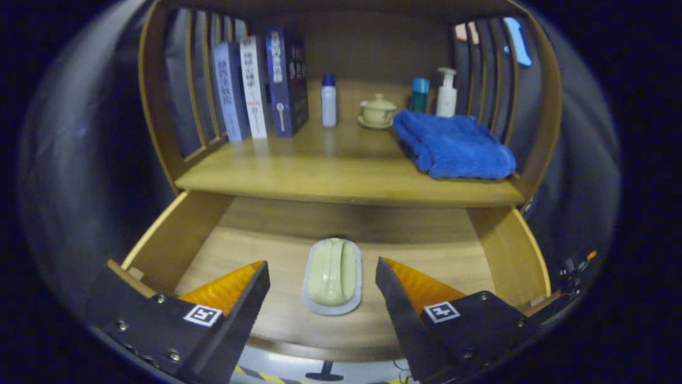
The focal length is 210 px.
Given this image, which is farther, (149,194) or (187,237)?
(149,194)

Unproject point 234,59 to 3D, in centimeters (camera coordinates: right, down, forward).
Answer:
(-19.7, -29.0, 27.5)

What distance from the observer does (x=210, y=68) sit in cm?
26.0

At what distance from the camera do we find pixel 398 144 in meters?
0.368

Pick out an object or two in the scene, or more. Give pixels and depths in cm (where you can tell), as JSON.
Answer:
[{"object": "open drawer", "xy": [508, 248]}, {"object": "soap dish", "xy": [332, 275], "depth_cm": 23.7}]

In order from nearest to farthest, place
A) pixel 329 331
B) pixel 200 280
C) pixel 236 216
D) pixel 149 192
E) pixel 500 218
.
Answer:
pixel 329 331
pixel 200 280
pixel 500 218
pixel 236 216
pixel 149 192

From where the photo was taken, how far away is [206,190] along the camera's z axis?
24.3 centimetres

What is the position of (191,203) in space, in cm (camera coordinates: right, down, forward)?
(-23.1, 2.3, 26.0)

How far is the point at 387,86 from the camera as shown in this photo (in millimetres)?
440

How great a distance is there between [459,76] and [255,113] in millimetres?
486

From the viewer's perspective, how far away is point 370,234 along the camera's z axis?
34.0cm

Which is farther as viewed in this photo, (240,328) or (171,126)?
(171,126)

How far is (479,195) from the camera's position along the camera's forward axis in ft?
0.763

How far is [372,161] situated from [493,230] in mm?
256

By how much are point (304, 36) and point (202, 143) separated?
372 mm

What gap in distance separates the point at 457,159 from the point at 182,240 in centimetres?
41.5

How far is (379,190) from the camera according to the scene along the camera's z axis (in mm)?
242

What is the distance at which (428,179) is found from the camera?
26.2cm
